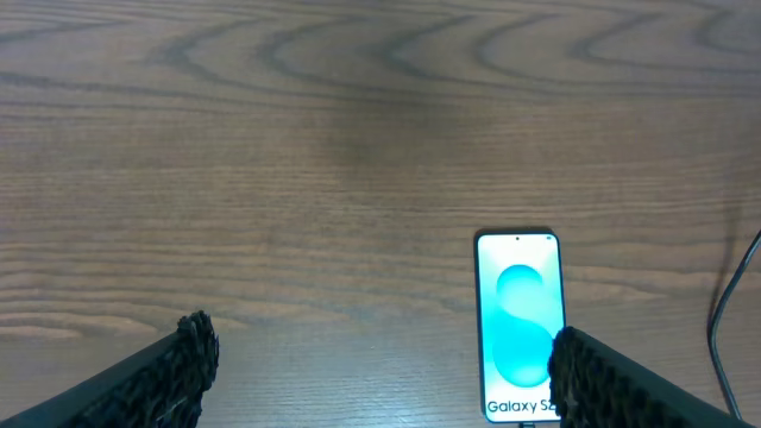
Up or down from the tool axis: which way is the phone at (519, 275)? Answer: Down.
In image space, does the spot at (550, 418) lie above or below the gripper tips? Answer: Below.
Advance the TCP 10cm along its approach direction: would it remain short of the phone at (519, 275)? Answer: Yes.
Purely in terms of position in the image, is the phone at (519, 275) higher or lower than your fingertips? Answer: Higher.
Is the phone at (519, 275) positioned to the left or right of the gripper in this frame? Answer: Right.
